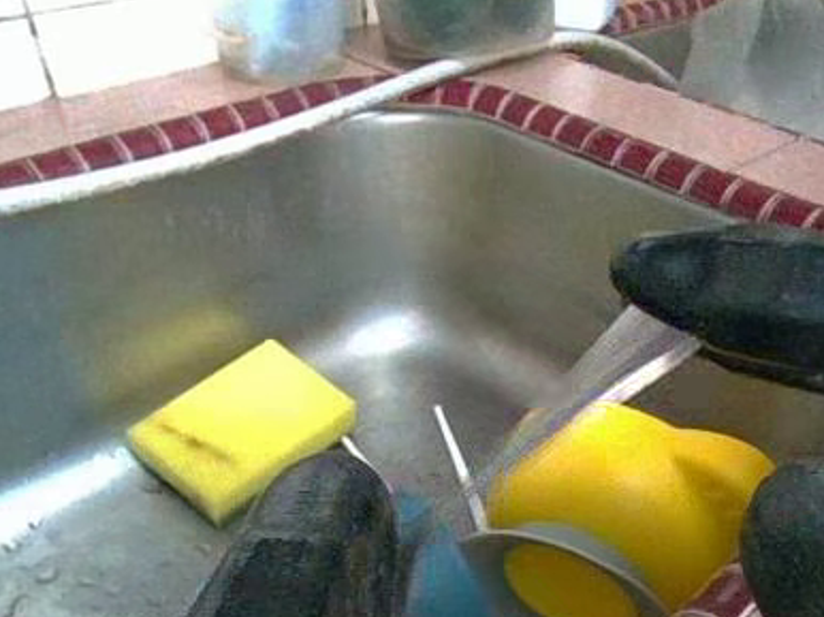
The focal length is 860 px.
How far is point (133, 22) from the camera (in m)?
0.42
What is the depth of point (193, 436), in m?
0.42
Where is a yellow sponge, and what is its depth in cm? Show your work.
Position in the image: (263, 410)
Opposite edges: (168, 481), (317, 374)
Size in the image = sqrt((317 - 168)^2 + (481 - 374)^2) = 183 px
Physical size ≈ 9.3 cm
Depth = focal length * physical size / size in the image = 860 * 9.3 / 183 = 43.7 cm
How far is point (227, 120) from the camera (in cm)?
40.4
